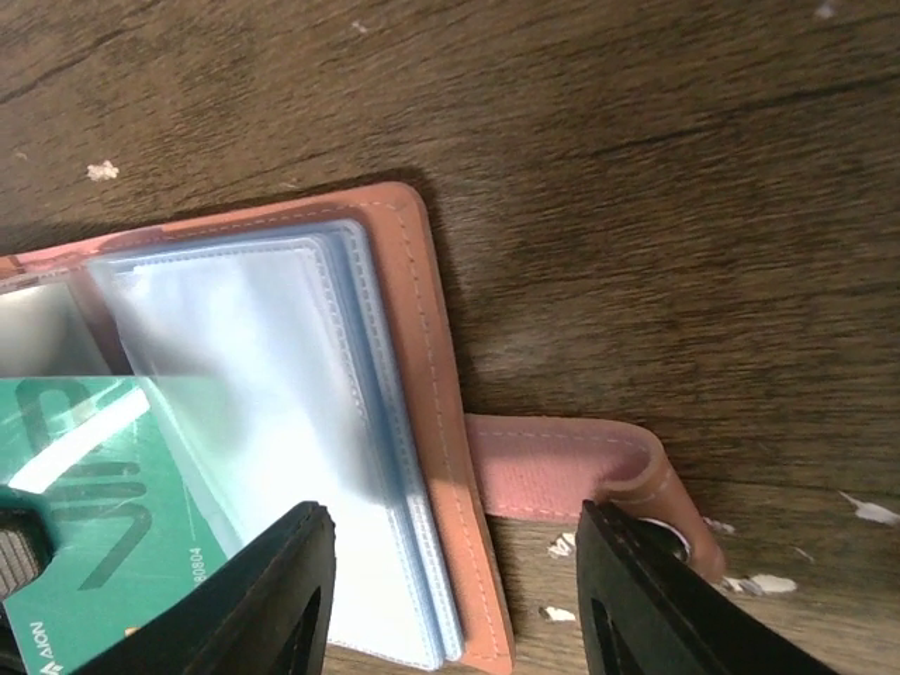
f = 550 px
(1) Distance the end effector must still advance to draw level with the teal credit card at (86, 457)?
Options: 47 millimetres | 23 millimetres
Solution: 23 millimetres
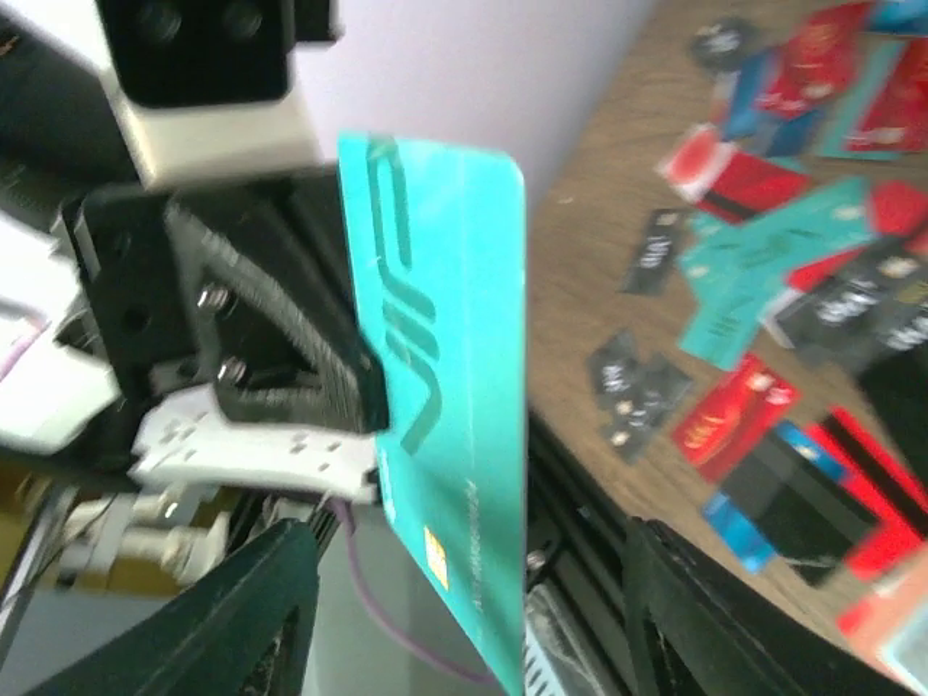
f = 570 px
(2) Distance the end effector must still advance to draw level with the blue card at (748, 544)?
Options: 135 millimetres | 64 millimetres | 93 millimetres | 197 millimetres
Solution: 197 millimetres
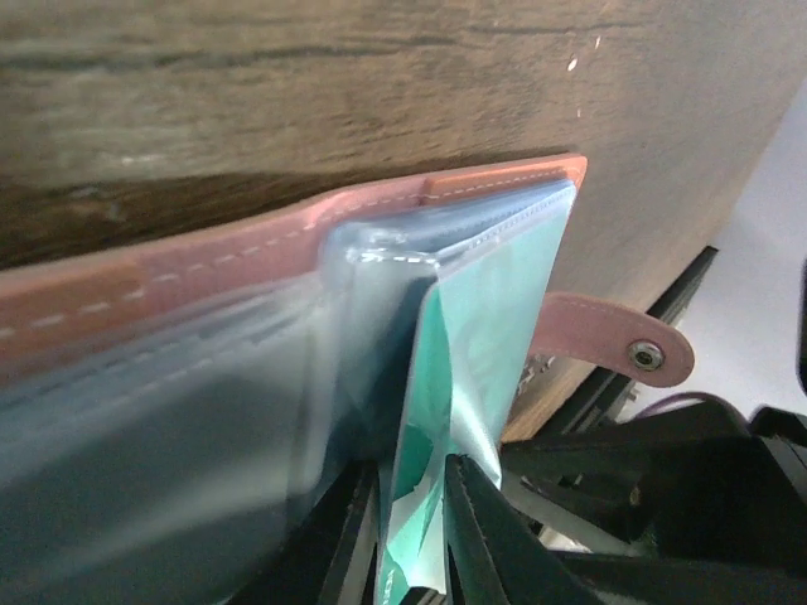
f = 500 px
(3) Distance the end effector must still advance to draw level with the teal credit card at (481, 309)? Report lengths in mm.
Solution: 13 millimetres
